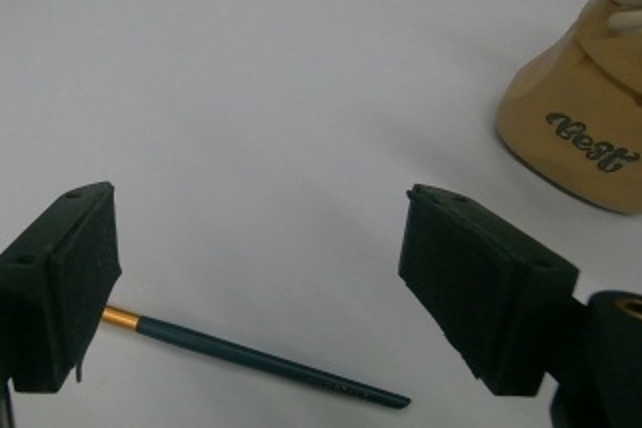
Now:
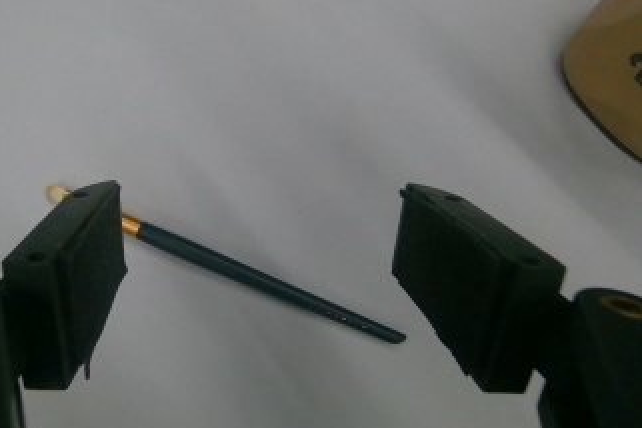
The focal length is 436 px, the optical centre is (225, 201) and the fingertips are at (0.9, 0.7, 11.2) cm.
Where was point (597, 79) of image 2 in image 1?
[528, 139]
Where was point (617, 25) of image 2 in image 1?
[527, 94]
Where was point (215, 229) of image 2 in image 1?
[211, 316]
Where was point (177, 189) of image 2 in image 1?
[173, 281]
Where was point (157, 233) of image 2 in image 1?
[155, 324]
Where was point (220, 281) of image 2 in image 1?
[218, 365]
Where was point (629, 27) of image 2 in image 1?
[536, 94]
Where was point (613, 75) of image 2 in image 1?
[538, 134]
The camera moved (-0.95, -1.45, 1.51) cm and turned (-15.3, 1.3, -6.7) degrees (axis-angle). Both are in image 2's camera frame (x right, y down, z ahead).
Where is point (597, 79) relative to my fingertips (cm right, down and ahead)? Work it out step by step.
In image 1: (528, 139)
Lens distortion: small
Without the rotation = (528, 139) rotated by (15.3, -1.3, 6.7) degrees = (545, 53)
Disparity in x = 545 − 597 = -52 px
Pixels from centre = 545 − 225 = 320 px
Depth = (focal length × move right − pixels from centre × move ahead) / disparity = (436 × (-0.95) − 320 × 1.51) / (-52) = (-414.2 − 483.2) / (-52) = -897.4 / (-52) = 17.3 cm
Right of the camera ≈ 14.9 cm
Down from the camera ≈ -4.9 cm
Offset = (right, down, depth) − fingertips = (14.9, -4.9, 17.3) − (0.9, 0.7, 11.2) = (14.0, -5.6, 6.1) cm
Between the fingers? no
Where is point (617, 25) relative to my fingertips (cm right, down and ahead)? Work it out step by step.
In image 1: (527, 94)
Lens distortion: small
Without the rotation = (527, 94) rotated by (15.3, -1.3, 6.7) degrees = (559, 2)
Disparity in x = 559 − 617 = -58 px
Pixels from centre = 559 − 225 = 334 px
Depth = (focal length × move right − pixels from centre × move ahead) / disparity = (436 × (-0.95) − 334 × 1.51) / (-58) = (-414.2 − 504.34) / (-58) = -918.54 / (-58) = 15.8 cm
Right of the camera ≈ 14.3 cm
Down from the camera ≈ -6.5 cm
Offset = (right, down, depth) − fingertips = (14.3, -6.5, 15.8) − (0.9, 0.7, 11.2) = (13.4, -7.2, 4.6) cm
Between the fingers? no
